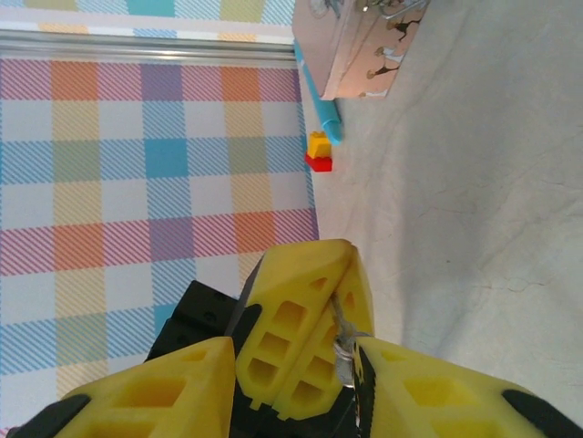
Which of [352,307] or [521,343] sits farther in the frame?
[521,343]

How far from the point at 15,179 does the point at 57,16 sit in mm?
325

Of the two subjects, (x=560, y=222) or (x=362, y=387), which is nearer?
(x=362, y=387)

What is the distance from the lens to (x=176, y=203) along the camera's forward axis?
29.60 inches

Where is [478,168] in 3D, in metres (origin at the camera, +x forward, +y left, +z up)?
(0.316, -0.170, 0.046)

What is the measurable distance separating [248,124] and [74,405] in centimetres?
80.3

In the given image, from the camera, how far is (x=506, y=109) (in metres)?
0.283

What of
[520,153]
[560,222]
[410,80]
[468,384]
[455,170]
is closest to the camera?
[468,384]

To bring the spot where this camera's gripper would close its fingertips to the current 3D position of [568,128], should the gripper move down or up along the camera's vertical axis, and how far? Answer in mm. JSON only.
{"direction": "up", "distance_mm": 97}

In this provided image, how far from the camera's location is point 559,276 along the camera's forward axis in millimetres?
252

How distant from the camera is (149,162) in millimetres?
754

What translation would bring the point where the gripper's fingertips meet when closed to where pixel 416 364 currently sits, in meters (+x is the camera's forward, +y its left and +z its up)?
(-0.019, -0.025, 0.005)

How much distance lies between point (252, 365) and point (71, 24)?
84.5 cm

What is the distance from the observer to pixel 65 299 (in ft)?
2.206

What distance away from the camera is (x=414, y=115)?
0.398m

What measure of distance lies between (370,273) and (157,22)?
25.77 inches

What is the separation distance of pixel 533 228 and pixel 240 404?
0.254 m

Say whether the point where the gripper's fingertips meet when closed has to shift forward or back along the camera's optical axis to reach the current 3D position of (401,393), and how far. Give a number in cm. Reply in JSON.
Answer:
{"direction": "back", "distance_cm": 2.9}

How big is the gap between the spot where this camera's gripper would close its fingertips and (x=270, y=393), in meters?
0.044

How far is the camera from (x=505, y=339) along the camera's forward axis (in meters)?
0.301

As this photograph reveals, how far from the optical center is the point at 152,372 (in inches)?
2.84

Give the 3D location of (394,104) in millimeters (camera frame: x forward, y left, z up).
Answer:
(434, -131, 141)

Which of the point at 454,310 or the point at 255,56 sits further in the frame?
the point at 255,56

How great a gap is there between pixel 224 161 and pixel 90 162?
27.1 centimetres

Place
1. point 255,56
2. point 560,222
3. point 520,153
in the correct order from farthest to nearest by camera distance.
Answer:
point 255,56 → point 520,153 → point 560,222

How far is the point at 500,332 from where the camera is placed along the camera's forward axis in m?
0.305

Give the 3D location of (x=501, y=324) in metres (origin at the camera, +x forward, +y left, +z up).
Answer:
(0.304, -0.184, -0.089)
